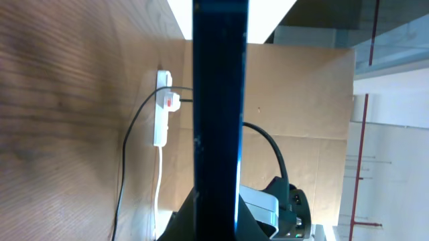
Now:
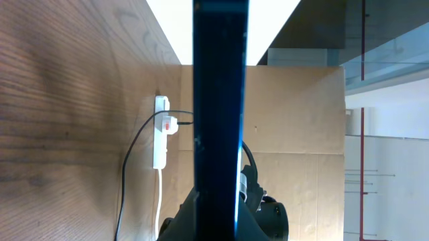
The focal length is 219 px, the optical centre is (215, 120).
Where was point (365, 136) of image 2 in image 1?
[367, 122]
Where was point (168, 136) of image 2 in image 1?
[170, 113]
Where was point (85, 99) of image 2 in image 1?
[81, 67]
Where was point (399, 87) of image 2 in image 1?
[409, 74]
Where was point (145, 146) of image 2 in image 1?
[146, 122]
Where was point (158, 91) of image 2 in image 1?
[160, 65]
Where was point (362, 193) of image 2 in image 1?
[358, 178]
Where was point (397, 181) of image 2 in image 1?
[394, 168]
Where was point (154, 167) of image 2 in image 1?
[155, 144]
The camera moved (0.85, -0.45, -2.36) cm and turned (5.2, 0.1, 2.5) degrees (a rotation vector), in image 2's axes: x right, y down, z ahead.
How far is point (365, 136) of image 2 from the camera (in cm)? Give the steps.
In image 1: (367, 122)
Lens distortion: small
With the camera's turn undone = (367, 122) rotated by (-5.2, -0.1, -2.5) degrees = (367, 135)
Shift in x = 367 - 365 = 2 px, too small to triangulate
Depth ~ 290.5 cm
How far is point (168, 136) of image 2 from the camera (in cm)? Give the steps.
In image 1: (170, 113)
Lens distortion: small
With the camera's turn undone = (170, 113) rotated by (-5.2, -0.1, -2.5) degrees = (170, 135)
Shift in x = 170 - 168 = 2 px, too small to triangulate
Depth ~ 80.9 cm
